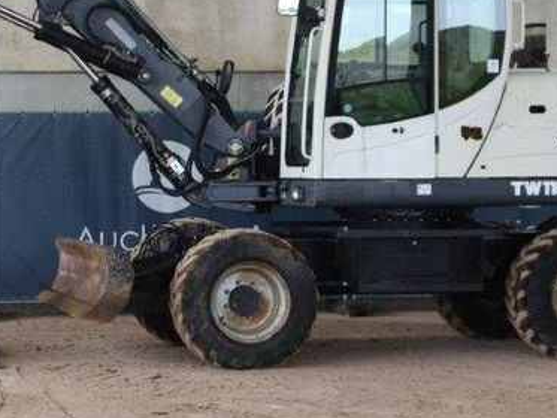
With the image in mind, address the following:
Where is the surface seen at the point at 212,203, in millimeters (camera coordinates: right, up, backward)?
(-554, 44, -13038)

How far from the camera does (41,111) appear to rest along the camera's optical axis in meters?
16.1

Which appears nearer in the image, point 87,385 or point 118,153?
point 87,385

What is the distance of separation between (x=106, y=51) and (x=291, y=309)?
8.45 feet

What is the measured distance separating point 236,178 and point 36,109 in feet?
13.1

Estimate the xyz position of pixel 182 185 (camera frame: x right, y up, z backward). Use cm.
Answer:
(-79, 19, -1286)

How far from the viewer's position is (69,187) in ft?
50.8

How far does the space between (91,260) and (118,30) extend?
1912 mm

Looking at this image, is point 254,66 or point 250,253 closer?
point 250,253

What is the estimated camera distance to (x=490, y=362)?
12.8 metres

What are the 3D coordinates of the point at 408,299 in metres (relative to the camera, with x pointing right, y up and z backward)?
(1.39, -0.97, -17.07)

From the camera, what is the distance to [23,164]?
15.4 m

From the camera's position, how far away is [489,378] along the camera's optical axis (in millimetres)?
12006

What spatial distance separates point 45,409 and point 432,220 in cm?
416

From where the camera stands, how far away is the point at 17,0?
1640 centimetres

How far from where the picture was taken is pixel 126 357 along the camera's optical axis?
13.0 m

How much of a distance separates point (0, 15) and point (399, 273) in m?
3.88

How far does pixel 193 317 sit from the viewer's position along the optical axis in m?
12.0

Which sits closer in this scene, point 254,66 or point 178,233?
point 178,233

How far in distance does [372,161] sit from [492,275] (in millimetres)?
1596

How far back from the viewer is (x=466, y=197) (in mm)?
12670
